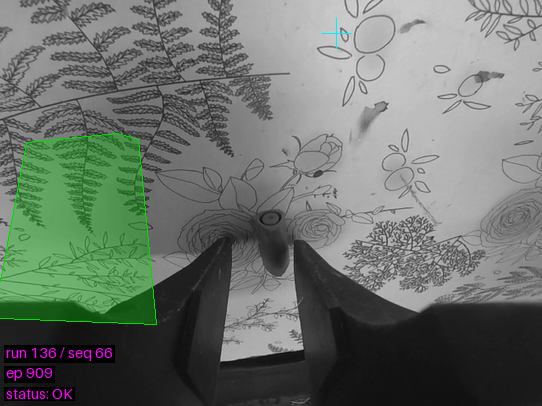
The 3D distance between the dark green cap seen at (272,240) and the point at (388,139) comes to 61 millimeters.
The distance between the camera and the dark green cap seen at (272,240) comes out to 142 millimeters.
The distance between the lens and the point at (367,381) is 51 millimeters.
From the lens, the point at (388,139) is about 125 millimeters away.
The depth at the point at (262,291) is 177 millimeters.
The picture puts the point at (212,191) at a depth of 130 millimeters.
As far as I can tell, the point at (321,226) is 151 millimeters from the camera.
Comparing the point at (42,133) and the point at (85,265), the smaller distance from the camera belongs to the point at (42,133).
